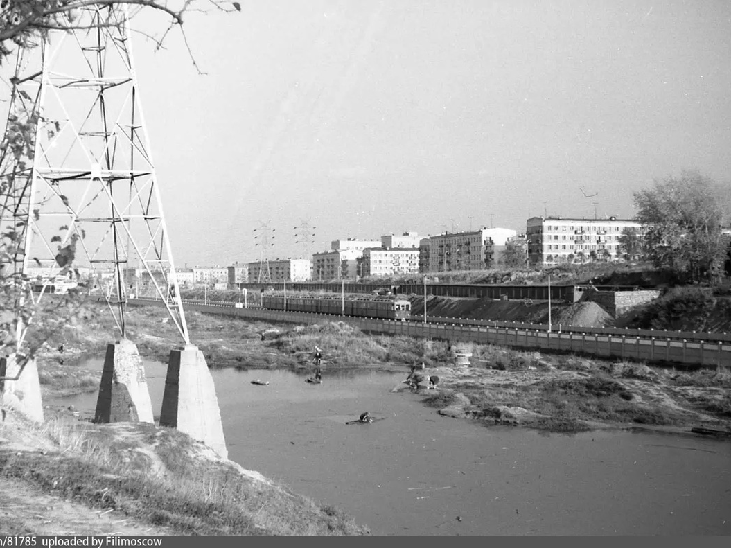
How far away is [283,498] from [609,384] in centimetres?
2332

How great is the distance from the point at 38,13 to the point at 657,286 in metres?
64.3

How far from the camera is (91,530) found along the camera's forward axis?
297 inches

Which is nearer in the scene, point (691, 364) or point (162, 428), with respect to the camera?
point (162, 428)

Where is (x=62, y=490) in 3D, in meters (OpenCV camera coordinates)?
(-3.57, 2.56, 8.93)

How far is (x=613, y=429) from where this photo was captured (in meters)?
27.0

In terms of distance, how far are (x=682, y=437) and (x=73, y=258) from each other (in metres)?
24.5

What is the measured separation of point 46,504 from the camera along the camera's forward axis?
8357 millimetres

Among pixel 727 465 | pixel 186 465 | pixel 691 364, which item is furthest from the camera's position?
pixel 691 364

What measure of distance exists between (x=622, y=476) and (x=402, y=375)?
24.0 m

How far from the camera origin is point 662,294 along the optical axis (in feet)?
196

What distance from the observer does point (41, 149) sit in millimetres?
14361

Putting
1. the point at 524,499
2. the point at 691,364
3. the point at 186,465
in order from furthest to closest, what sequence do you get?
the point at 691,364 → the point at 524,499 → the point at 186,465

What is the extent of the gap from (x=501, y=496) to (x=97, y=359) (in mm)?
37855

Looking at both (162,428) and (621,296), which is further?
(621,296)

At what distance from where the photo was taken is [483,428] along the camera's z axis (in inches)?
1060

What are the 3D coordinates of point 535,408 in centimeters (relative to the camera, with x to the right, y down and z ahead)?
(663, 526, 3007)

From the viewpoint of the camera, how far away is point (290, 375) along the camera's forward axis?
4403cm

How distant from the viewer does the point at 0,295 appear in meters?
5.59

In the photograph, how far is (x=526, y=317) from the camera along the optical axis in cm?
6695

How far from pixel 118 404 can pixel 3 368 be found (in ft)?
12.3

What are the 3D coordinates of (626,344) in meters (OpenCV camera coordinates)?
(14.18, 3.85, 42.04)

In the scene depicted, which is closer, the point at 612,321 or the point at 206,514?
the point at 206,514
